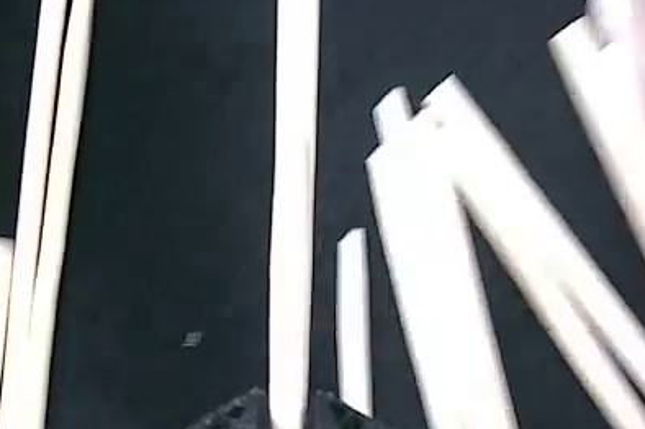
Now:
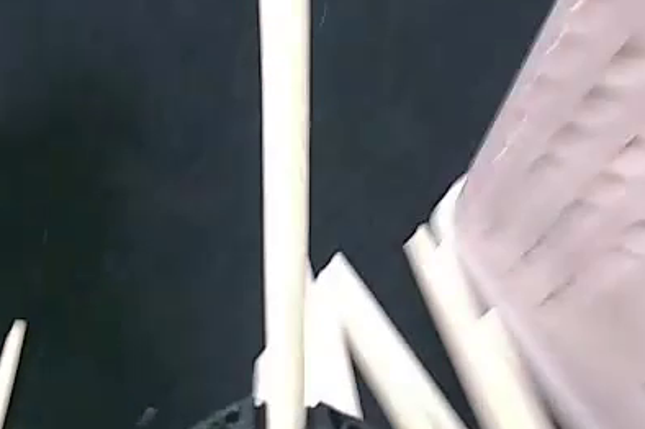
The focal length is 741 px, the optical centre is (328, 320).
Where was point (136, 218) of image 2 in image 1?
[152, 40]
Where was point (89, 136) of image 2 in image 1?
out of view
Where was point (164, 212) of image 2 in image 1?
[192, 26]
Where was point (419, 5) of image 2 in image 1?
out of view
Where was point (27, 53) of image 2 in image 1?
out of view
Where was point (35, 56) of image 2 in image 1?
out of view
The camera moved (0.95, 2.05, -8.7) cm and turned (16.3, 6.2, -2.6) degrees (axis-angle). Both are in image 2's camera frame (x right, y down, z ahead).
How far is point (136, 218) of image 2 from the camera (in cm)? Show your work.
Match in image 1: (152, 40)
Lens distortion: small
With the camera's turn undone = (152, 40) rotated by (-16.3, -6.2, 2.6) degrees = (87, 249)
Disparity in x = 87 - 136 = -49 px
Pixels from centre = 87 - 328 = -241 px
Depth = (focal length × move right - pixels from centre × move ahead) / disparity = (741 × 0.95 - (-241) × (-8.7)) / (-49) = (703.95 - 2096.7) / (-49) = -1392.75 / (-49) = 28.4 cm
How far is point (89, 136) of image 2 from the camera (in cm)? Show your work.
Match in image 1: out of view, so can't triangulate
Estimated depth ≈ 28.7 cm
